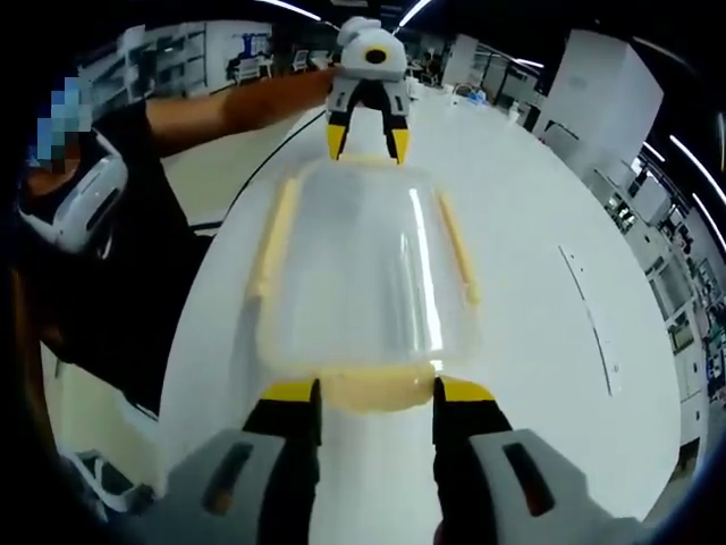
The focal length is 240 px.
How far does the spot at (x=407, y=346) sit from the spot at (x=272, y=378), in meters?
0.127
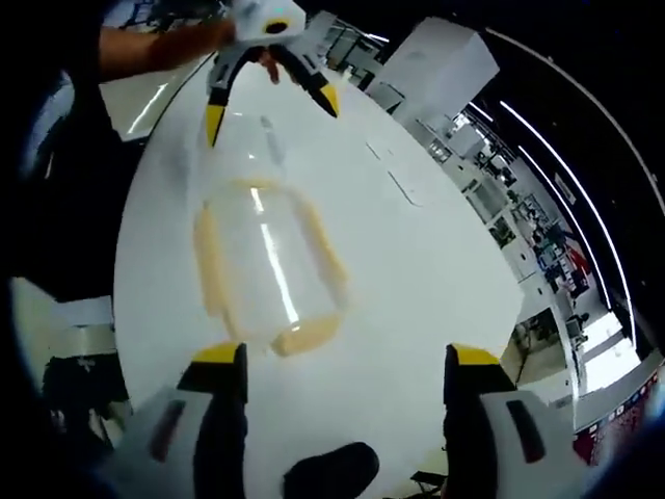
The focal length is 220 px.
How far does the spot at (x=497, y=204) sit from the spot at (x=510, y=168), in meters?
3.945
